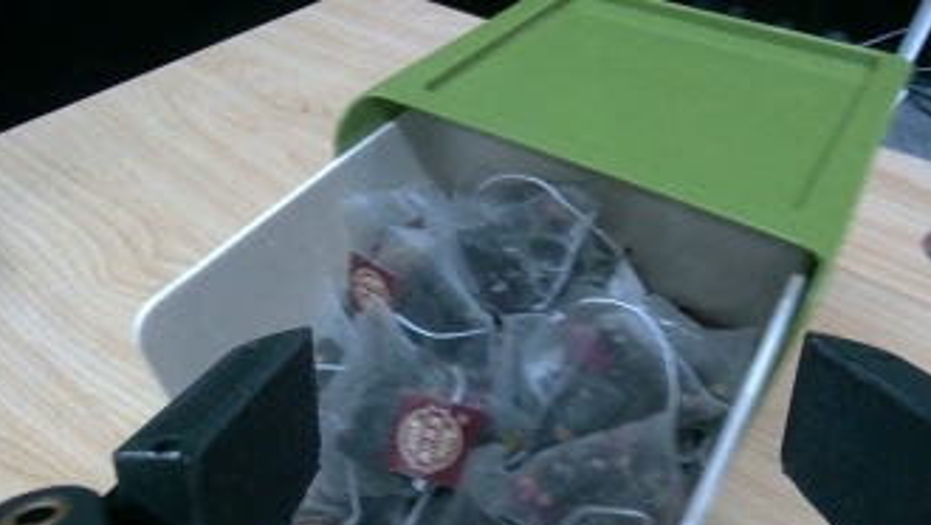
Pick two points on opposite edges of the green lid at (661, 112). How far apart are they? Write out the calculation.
Real span ≈ 13.9 cm
Endpoints: (426, 56), (870, 163)
Span in the image = √((870 - 426)² + (163 - 56)²) = 457 px
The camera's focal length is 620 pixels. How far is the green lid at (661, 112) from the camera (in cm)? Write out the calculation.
Depth = focal length · real span / span in the image = 620 · 13.9 / 457 = 18.9 cm
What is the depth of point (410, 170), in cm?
21.5
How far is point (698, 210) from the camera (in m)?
0.15
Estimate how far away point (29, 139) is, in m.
0.41
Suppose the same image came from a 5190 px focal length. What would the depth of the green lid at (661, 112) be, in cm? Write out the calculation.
Depth = focal length · real span / span in the image = 5190 · 13.9 / 457 = 157.9 cm
